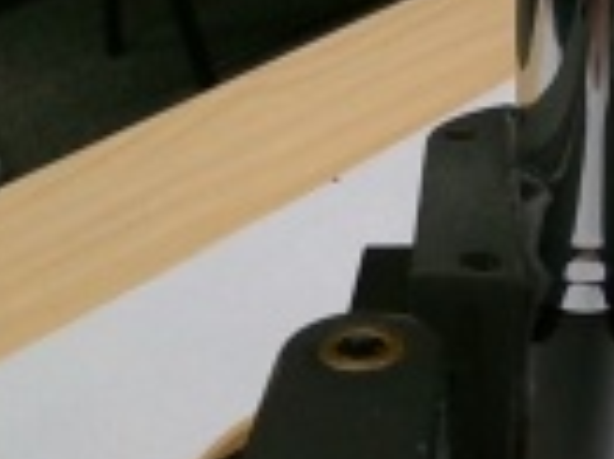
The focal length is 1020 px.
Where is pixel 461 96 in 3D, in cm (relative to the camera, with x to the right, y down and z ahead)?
(6.4, -5.5, 41.5)

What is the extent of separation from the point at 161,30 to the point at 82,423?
134.6 cm

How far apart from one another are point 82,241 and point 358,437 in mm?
333

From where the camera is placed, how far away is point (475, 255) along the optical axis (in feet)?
0.265

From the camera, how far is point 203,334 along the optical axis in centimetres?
32.5

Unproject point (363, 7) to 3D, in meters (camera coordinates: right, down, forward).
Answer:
(0.089, -0.337, 1.545)

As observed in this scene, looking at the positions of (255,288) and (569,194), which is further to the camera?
(255,288)

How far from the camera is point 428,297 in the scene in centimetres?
7.9

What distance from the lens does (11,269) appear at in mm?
384

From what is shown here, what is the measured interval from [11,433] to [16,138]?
3.932 ft

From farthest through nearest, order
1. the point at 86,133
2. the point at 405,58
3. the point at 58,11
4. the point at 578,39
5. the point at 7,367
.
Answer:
the point at 58,11, the point at 86,133, the point at 405,58, the point at 7,367, the point at 578,39

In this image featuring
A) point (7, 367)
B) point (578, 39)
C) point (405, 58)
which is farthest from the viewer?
point (405, 58)

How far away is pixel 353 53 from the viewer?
1.476ft

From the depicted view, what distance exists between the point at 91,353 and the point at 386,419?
271 millimetres

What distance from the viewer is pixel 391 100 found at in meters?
0.422

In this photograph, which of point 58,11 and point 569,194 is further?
point 58,11

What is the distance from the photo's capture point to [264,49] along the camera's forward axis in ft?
4.937

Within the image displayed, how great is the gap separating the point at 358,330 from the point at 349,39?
39.4 centimetres

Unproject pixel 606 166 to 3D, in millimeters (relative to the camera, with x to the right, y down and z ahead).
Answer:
(27, -6, 87)

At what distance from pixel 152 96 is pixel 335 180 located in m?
1.153

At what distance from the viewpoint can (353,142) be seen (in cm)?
40.6

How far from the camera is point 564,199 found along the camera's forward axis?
9.0 centimetres

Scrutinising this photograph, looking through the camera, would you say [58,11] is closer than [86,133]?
No
